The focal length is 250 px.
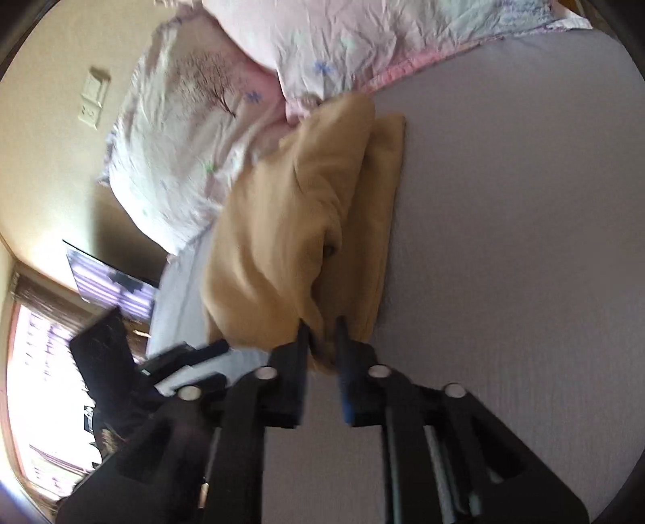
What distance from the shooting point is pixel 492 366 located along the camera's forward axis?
0.109m

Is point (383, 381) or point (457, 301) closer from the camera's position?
point (383, 381)

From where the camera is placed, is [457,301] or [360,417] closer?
[360,417]

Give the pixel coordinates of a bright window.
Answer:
(36,382)

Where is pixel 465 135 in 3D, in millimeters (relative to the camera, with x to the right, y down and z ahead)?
(117, -102, 159)

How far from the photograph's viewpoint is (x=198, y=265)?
1.463 ft

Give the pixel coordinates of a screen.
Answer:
[109,277]

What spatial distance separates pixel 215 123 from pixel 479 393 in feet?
1.407

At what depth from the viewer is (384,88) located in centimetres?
25.0

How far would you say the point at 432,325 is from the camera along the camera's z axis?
0.451 ft

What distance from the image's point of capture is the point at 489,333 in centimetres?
11.7

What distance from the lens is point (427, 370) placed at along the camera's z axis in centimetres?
13.1

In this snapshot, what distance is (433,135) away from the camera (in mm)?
180

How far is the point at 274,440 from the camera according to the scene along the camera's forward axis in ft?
0.570

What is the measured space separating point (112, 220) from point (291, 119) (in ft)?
2.829

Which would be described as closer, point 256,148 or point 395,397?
point 395,397

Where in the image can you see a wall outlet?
[95, 96]

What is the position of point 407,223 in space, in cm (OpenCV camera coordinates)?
(6.3, -2.8, 17.3)

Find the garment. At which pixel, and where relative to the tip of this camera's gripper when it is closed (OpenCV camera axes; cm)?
[290,226], offset (-2.0, -5.7, 1.7)

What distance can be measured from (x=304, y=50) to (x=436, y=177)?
0.209 meters

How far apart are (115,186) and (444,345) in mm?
711
